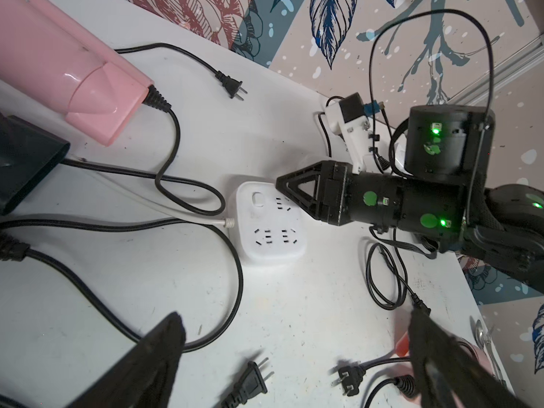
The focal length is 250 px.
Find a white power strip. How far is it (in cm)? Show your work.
Pixel: (267, 234)
Edges: (266, 182), (267, 265)
Span in the image = √((267 − 266)² + (265 − 182)²) = 83 px
Physical span ≈ 9.8 cm
Distance = focal length × physical span / span in the image = 250 × 9.8 / 83 = 29.5 cm
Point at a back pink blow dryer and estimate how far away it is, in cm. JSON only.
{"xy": [18, 37], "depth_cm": 19.6}
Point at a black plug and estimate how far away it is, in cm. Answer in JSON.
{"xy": [233, 86], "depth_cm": 39.0}
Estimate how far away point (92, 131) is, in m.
0.24
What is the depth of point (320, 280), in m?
0.35
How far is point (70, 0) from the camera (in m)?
0.30
